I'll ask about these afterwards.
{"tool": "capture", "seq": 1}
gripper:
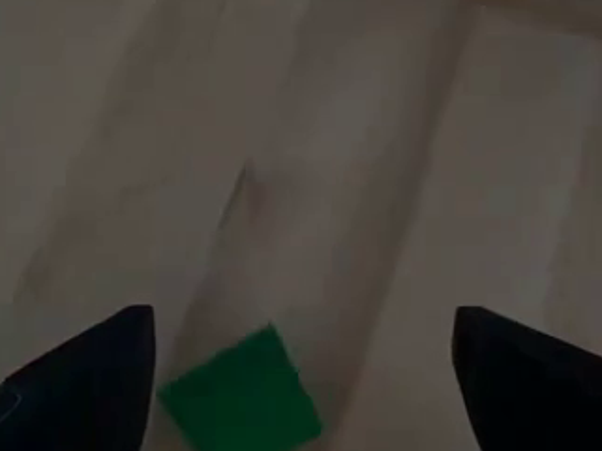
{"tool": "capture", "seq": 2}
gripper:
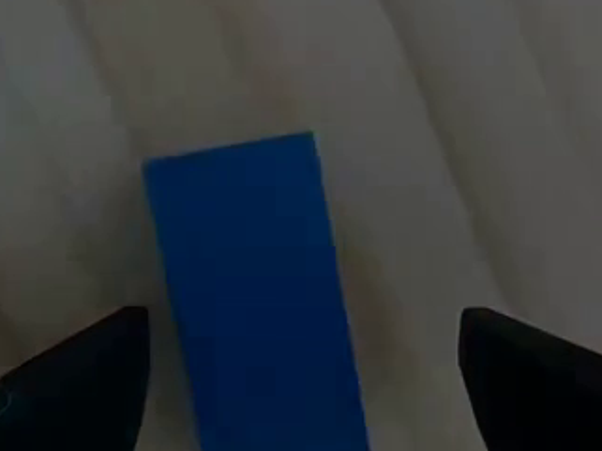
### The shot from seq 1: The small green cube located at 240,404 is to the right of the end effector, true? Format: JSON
{"estimate": false}

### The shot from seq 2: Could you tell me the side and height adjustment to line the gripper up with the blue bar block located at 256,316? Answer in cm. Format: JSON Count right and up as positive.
{"right_cm": -1.0, "up_cm": 0.5}

